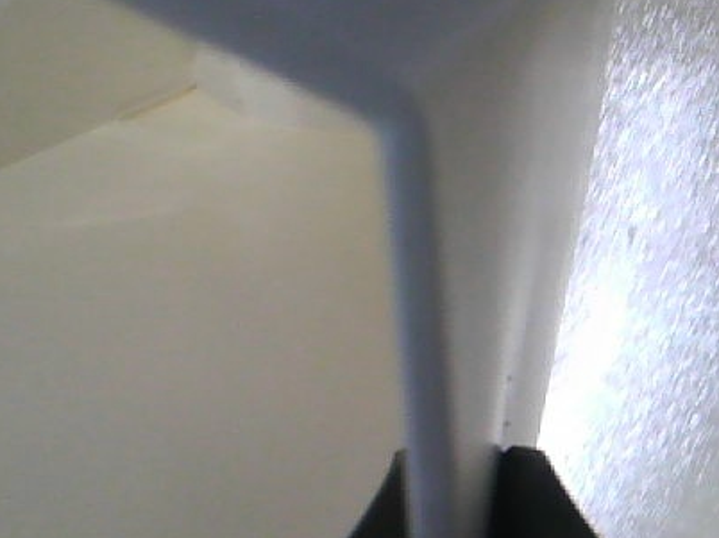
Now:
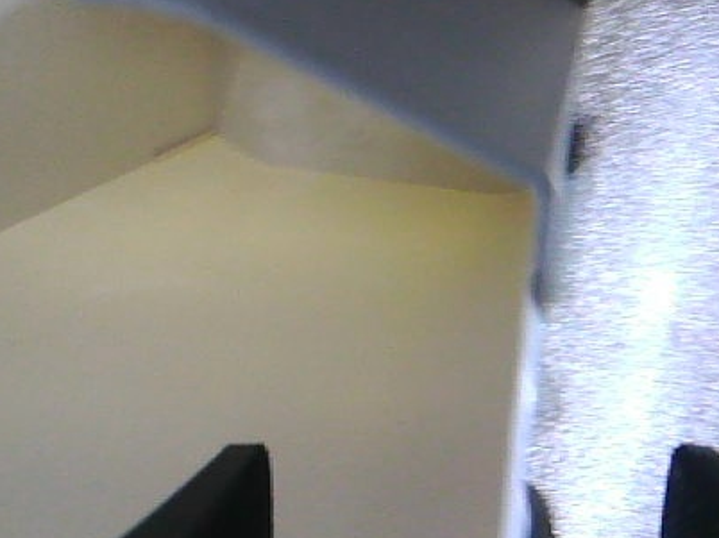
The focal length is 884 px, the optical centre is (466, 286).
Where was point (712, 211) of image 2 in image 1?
[672, 127]
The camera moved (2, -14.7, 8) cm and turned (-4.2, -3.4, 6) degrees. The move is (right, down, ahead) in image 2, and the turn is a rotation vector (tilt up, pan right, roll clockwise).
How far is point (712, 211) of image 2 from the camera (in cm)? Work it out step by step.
Same point in image 1: (672, 127)
Lens distortion: small
Corrected for the turn = (672, 127) rotated by (4.2, 3.4, -6) degrees = (710, 32)
Parallax in y = 32 - 211 = -179 px
Pixels from centre = 32 - 286 = -254 px
Depth = (focal length * move down - pixels from centre * move ahead) / parallax = (884 * (-14.7) - (-254) * 8) / (-179) = (-12994.8 - (-2032)) / (-179) = -10962.8 / (-179) = 61.2 cm
